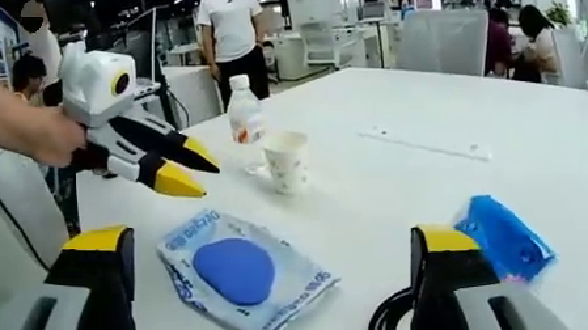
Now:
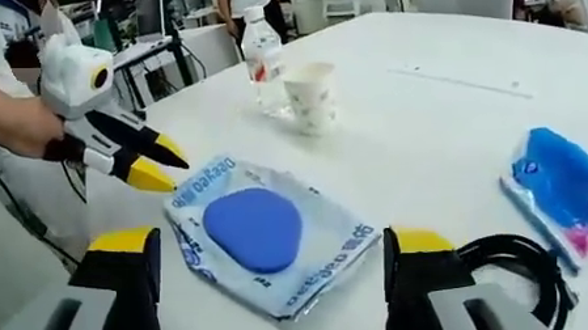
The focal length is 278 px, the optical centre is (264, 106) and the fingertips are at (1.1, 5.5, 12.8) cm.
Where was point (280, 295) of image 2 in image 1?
[257, 321]
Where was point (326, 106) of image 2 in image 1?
[299, 171]
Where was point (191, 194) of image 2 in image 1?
[182, 239]
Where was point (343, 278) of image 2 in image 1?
[305, 311]
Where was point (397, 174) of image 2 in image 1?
[355, 232]
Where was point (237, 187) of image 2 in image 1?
[221, 237]
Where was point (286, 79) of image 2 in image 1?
[265, 145]
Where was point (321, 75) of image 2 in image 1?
[296, 146]
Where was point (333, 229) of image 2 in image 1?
[299, 274]
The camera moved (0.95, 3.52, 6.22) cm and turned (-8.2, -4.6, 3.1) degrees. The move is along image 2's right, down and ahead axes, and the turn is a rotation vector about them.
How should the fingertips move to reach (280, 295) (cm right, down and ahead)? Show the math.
Same point in image 1: (257, 321)
Lens distortion: too large to triangulate
Estimated depth ≈ 17.5 cm
Right of the camera ≈ 1.2 cm
Down from the camera ≈ 14.3 cm
From the fingertips = (right, down, depth) - fingertips = (1.2, 14.3, 17.5) - (1.1, 5.5, 12.8) = (0.1, 8.8, 4.7) cm
Would the fingertips close on that exact spot? no
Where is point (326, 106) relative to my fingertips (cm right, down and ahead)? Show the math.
Same point in image 1: (299, 171)
Lens distortion: too large to triangulate
Estimated depth ≈ 34.9 cm
Right of the camera = (x - centre x) * depth / focal length = (326 - 264) * 34.9 / 278 = 7.8 cm
Down from the camera = (y - centre y) * depth / focal length = (106 - 106) * 34.9 / 278 = 0.0 cm
From the fingertips = (right, down, depth) - fingertips = (7.8, 0.0, 34.9) - (1.1, 5.5, 12.8) = (6.7, -5.5, 22.1) cm
Would the fingertips close on that exact spot? no
